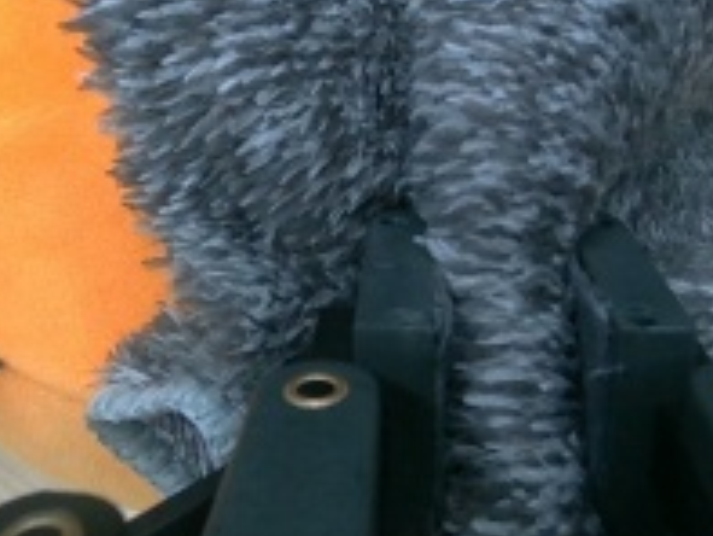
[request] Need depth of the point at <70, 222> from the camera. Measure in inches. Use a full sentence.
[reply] In this image, the depth of the point at <70, 222> is roughly 4.8 inches.
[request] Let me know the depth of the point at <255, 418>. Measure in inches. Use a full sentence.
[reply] The scene depth at the point at <255, 418> is 2.7 inches.
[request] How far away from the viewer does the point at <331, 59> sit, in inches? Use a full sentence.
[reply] Seen from the camera, the point at <331, 59> lies at a depth of 3.6 inches.
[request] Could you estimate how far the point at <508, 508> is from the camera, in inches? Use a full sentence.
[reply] From where the picture was taken, the point at <508, 508> is about 3.1 inches away.
